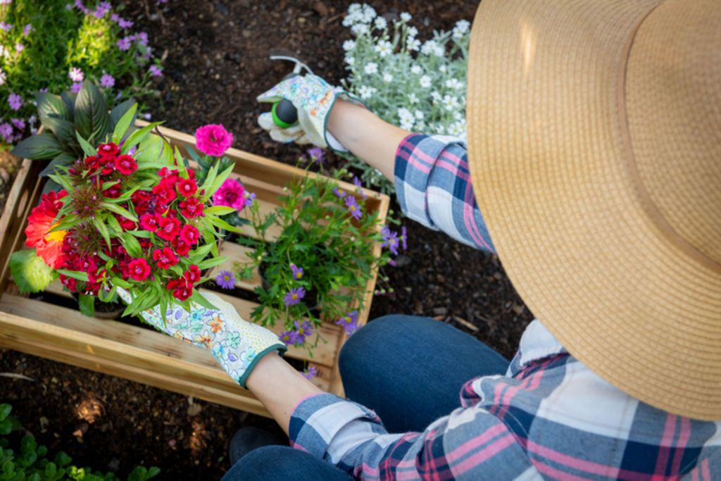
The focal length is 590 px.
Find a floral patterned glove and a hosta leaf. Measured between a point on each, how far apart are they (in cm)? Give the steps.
Floral patterned glove: at (217, 334), depth: about 68.3 cm
Hosta leaf: at (91, 113), depth: about 73.1 cm
Gap across the image: about 31.3 cm
Depth gap = 73.1 - 68.3 = 4.8 cm
Straight-line distance = sqrt(gap across the image^2 + depth gap^2) = sqrt(31.3^2 + 4.8^2) = 31.7 cm
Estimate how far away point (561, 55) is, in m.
0.492
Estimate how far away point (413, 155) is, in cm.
69.0
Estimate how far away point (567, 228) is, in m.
0.476
